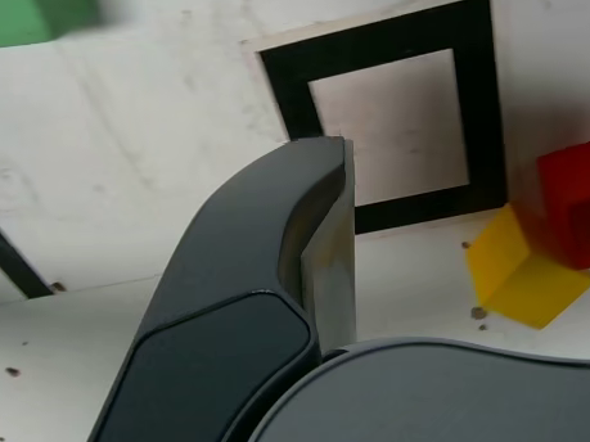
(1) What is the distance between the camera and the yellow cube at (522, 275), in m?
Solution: 0.224m
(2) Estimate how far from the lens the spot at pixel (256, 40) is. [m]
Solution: 0.204m
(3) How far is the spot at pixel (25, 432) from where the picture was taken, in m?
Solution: 0.417m
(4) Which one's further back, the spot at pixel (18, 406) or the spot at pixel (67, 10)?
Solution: The spot at pixel (18, 406)
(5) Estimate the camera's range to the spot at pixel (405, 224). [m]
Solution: 0.255m
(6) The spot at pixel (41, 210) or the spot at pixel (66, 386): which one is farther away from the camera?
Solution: The spot at pixel (66, 386)
